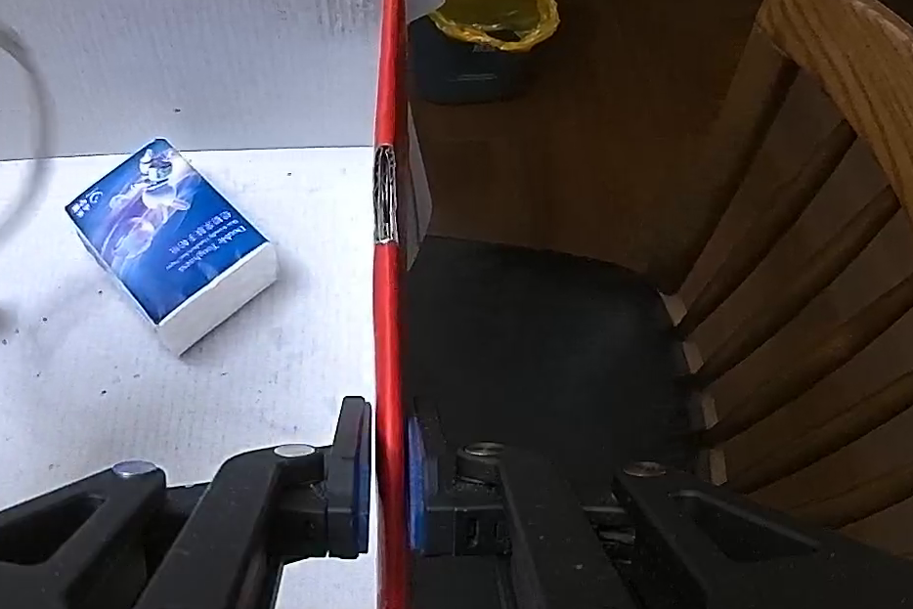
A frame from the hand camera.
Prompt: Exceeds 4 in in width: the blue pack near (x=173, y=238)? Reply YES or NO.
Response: NO

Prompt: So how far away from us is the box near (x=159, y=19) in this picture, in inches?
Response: approx. 10.1 in

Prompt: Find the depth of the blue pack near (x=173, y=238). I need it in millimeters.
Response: approx. 260 mm

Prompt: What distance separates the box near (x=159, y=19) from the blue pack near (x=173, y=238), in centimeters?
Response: approx. 8.3 cm

